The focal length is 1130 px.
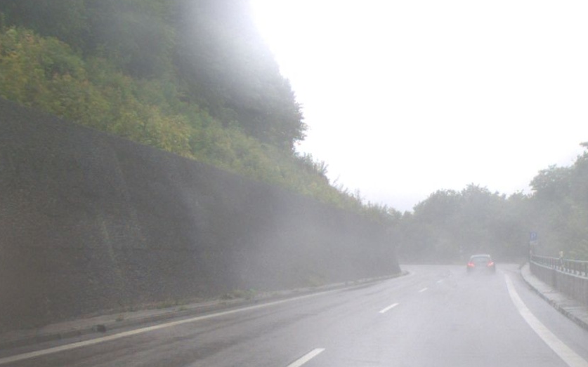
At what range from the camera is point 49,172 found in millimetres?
25601

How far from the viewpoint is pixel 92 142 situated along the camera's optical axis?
95.9ft

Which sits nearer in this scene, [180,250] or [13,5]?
[180,250]

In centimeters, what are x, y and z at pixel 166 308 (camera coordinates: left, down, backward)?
(329, 313, -3030)

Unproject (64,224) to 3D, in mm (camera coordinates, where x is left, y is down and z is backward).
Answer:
(4813, 842, -24918)

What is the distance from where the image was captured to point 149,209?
32.0 meters

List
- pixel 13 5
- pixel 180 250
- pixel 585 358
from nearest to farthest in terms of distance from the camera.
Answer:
1. pixel 585 358
2. pixel 180 250
3. pixel 13 5

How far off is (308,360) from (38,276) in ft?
25.5

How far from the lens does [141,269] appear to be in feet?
96.5

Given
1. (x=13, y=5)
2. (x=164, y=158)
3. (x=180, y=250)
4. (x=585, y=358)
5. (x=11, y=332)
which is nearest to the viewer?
(x=585, y=358)

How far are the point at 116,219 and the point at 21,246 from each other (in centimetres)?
673

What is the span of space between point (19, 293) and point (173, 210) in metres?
13.5

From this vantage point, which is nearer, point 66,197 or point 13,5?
point 66,197

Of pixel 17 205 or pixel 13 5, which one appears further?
pixel 13 5

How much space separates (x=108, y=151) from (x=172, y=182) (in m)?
5.27

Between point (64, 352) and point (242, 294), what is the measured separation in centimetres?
2032

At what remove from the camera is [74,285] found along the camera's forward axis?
2459cm

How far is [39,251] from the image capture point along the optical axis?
23.3 m

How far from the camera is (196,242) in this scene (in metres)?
35.6

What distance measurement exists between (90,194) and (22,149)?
12.3 ft

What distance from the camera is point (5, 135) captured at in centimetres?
2374

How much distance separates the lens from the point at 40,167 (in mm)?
24936

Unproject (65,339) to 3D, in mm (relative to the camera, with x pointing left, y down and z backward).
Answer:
(3985, 2635, -20610)
